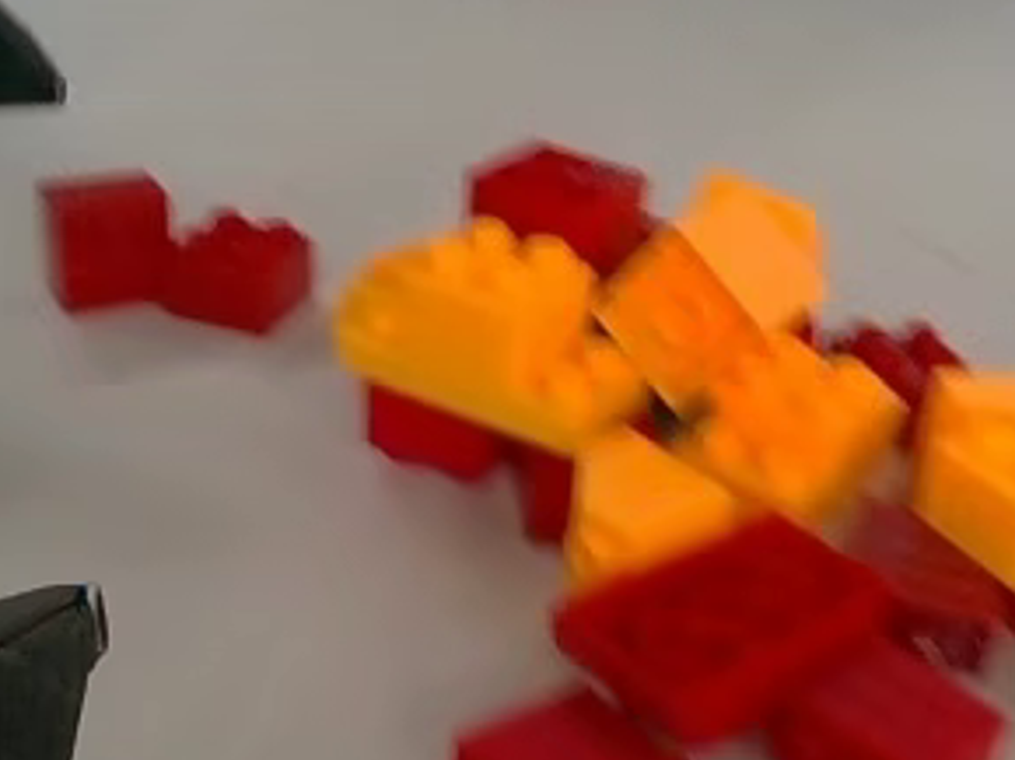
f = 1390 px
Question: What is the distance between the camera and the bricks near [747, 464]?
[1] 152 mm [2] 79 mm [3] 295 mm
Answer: 3

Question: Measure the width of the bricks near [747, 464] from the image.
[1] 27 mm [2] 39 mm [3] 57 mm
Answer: 2

